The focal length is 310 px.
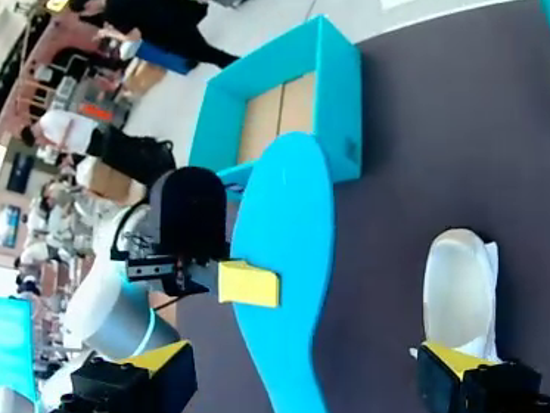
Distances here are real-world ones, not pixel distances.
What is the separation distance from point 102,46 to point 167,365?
731.6 cm

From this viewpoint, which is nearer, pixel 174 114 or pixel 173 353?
pixel 173 353

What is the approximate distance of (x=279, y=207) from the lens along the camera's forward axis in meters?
0.193

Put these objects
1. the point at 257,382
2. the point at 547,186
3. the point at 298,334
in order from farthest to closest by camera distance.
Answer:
the point at 257,382, the point at 547,186, the point at 298,334

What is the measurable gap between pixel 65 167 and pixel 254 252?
5019 millimetres

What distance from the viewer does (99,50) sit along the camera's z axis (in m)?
5.311

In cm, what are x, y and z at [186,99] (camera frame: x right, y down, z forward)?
(-97.8, -117.3, 317.5)

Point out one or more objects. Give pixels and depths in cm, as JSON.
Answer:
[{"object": "shoe", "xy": [463, 292], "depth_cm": 30.1}, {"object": "insole", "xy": [294, 242], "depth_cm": 18.0}]

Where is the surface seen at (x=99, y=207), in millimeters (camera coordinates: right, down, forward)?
(-2323, -38, 3648)

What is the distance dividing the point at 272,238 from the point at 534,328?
1.211 ft

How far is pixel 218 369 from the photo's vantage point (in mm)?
679

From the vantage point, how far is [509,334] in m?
0.298

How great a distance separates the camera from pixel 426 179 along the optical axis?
44.2cm

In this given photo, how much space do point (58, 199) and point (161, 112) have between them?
2.265 m

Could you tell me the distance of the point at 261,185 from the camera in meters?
0.210

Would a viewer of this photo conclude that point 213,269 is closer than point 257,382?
Yes

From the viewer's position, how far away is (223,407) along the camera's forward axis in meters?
0.639

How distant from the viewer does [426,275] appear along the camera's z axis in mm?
329
